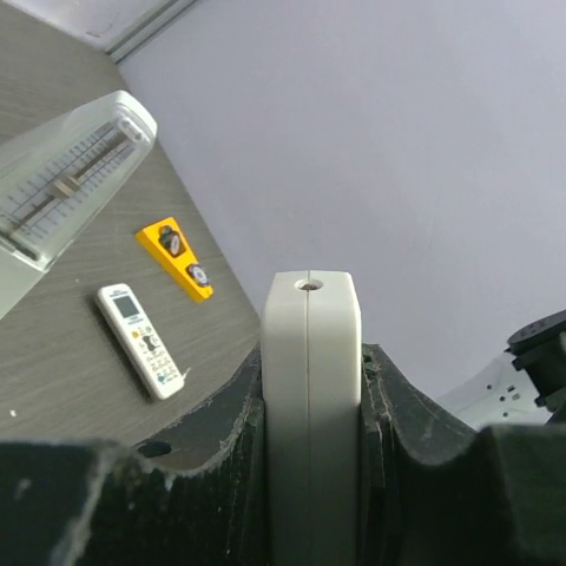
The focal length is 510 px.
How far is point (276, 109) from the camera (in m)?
0.882
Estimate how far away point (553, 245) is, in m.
0.807
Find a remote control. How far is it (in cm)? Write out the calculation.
Position in the image: (120, 307)
Endpoints: (106, 287), (176, 392)
Span in pixels = √((176 - 106)² + (392 - 287)²) = 126 px
Real span ≈ 13.1 cm
Distance = focal length · real span / span in pixels = 510 · 13.1 / 126 = 53.0 cm
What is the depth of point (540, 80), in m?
0.788
